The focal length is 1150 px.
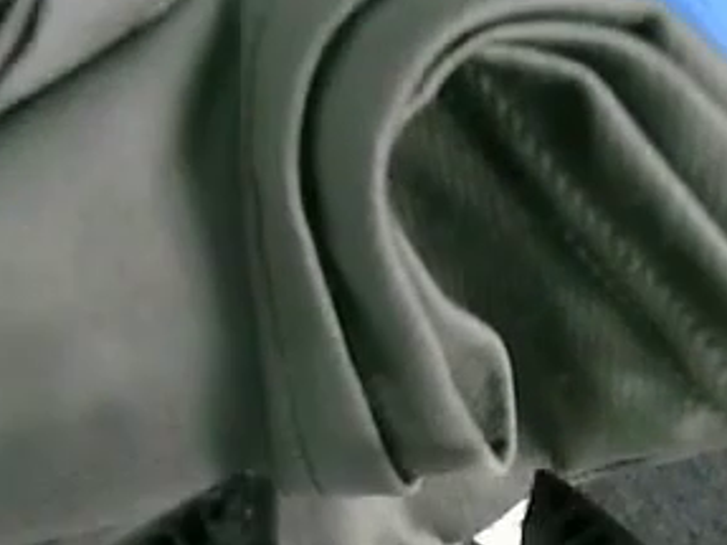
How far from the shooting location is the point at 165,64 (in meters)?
0.137

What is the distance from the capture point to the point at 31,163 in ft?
0.451

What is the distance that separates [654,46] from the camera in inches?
4.87

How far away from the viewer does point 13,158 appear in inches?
5.42

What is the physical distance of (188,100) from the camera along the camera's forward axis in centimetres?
13.8
